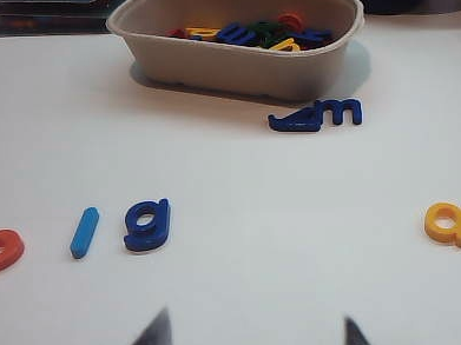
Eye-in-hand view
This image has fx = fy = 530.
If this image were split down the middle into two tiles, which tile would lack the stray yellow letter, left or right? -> left
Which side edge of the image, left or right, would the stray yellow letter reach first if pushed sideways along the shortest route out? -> right
